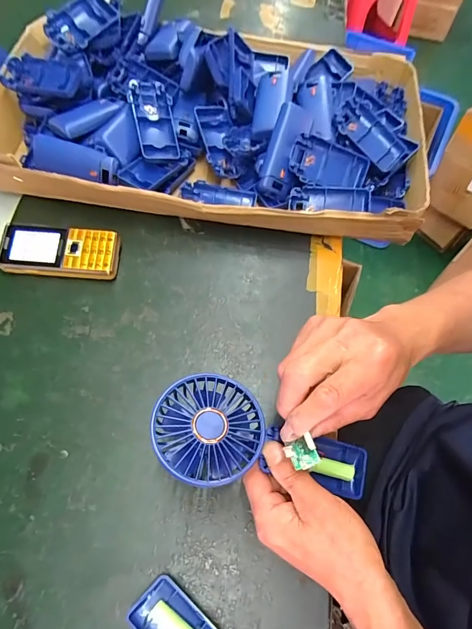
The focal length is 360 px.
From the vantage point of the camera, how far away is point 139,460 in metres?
0.322

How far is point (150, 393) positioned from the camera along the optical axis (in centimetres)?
35.9

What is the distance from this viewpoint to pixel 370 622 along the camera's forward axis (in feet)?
0.682

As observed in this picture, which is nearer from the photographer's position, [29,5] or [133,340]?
[133,340]

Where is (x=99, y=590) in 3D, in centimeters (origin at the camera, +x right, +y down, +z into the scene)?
(-11.7, 23.7, 26.0)

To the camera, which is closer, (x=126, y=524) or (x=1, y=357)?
(x=126, y=524)

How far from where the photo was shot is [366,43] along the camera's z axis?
1461 millimetres

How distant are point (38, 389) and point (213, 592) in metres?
0.258

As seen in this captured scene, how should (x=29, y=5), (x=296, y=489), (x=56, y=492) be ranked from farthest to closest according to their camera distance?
1. (x=29, y=5)
2. (x=56, y=492)
3. (x=296, y=489)

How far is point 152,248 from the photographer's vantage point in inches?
18.11

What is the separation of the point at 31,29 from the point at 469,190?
4.030ft

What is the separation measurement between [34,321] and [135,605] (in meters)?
0.304

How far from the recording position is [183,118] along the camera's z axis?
1.708 feet

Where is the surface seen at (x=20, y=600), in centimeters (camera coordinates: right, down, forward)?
(-18.1, 24.1, 25.3)

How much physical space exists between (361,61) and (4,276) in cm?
56.7

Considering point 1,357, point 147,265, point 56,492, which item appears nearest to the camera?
point 56,492

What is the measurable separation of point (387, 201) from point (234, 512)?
42.0 cm

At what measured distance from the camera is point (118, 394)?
14.06 inches

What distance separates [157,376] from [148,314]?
7.5 cm

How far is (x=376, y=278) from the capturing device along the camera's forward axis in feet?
4.520

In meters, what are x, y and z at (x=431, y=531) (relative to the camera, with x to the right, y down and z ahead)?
(0.177, 0.199, 0.289)

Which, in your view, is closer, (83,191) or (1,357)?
(1,357)

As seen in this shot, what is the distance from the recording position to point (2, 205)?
0.487m
